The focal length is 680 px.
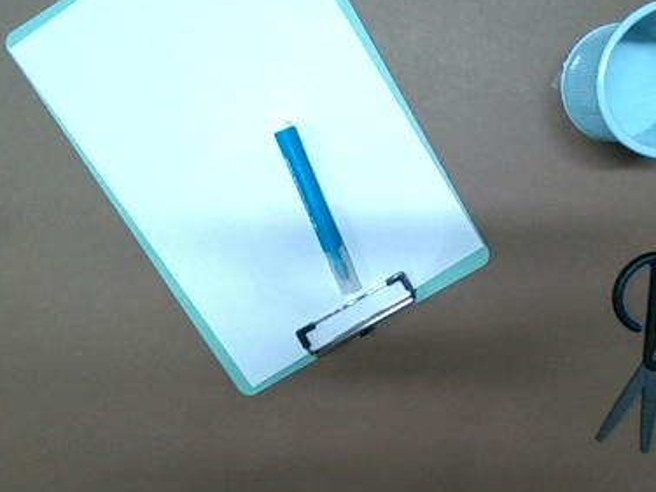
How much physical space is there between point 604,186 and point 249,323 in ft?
0.94

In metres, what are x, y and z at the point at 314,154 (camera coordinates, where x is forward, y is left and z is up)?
(0.500, 0.009, 0.065)

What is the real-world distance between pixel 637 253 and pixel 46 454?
494 millimetres

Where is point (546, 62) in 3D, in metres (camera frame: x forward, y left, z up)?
(0.474, -0.156, 0.131)

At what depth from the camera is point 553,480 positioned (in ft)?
1.73

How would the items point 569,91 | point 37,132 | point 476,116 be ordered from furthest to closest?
point 37,132, point 476,116, point 569,91

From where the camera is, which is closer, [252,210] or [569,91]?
[569,91]

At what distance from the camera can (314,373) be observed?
1.741 feet

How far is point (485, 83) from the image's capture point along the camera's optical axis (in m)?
0.48

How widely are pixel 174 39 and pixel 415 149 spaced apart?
0.18m

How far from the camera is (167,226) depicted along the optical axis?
1.706 feet

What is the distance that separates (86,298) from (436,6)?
33.7cm

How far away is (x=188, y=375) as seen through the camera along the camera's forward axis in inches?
21.29

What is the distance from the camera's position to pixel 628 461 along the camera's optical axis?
20.41 inches

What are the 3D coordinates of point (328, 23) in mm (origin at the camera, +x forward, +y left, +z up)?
(484, -1, 154)

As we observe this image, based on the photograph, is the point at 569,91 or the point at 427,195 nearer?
the point at 569,91

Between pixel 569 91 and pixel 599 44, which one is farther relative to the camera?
pixel 569 91

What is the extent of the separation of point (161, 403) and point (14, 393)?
116 millimetres

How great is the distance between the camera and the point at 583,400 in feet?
1.68

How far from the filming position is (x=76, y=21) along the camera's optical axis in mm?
501

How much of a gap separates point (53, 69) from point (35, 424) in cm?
27.5

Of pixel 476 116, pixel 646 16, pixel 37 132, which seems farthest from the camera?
pixel 37 132

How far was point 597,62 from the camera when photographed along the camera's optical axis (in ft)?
1.26
